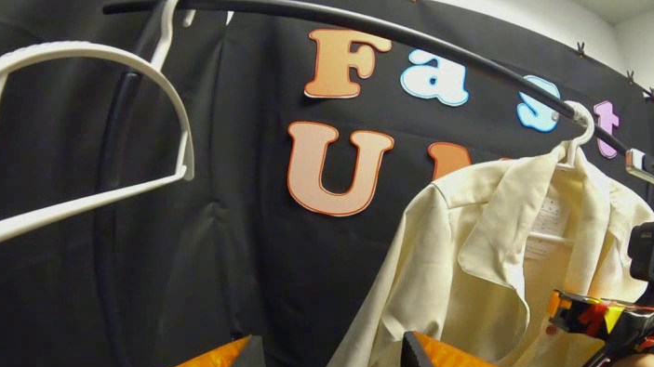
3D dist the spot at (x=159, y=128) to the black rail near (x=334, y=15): 25.2 inches
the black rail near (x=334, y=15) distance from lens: 7.9 inches
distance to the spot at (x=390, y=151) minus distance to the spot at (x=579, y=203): 24.4 inches
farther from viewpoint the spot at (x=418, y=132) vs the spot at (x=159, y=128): the spot at (x=418, y=132)
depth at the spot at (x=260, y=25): 37.3 inches
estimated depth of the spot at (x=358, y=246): 36.6 inches
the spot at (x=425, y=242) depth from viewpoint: 12.7 inches
